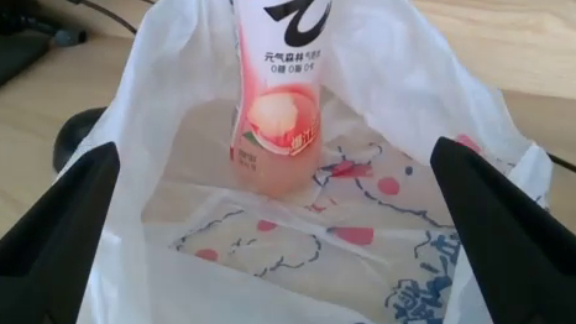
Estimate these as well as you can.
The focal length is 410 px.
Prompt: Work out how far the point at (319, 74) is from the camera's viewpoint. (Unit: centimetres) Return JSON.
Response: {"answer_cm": 26.4}

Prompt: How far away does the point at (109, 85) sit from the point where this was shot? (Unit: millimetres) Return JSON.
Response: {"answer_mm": 443}

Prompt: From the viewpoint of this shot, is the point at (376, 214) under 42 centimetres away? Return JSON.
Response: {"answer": true}

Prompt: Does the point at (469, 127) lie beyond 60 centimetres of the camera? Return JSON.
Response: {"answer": false}

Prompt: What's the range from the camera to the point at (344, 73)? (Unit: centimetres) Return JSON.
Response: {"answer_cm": 32.5}

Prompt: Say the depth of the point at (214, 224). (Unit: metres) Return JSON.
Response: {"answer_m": 0.270}

